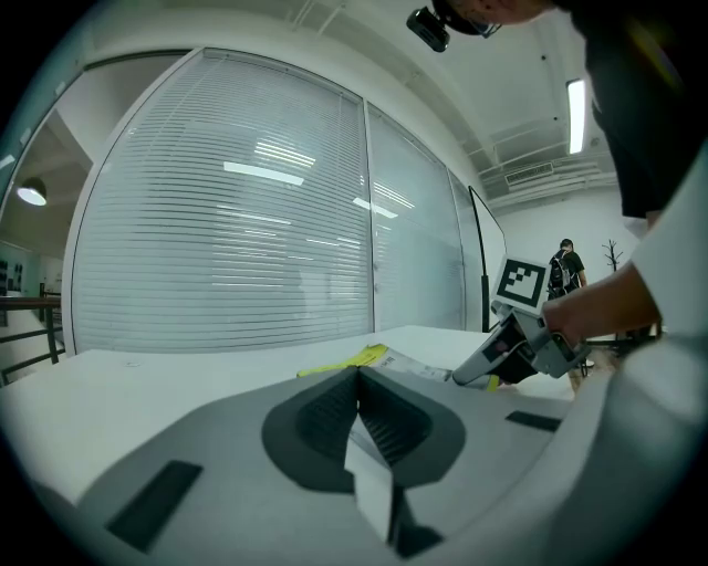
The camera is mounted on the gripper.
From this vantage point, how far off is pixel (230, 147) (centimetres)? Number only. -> 40.1
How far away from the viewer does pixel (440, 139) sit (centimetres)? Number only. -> 150.6
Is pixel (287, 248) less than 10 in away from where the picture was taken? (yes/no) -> no
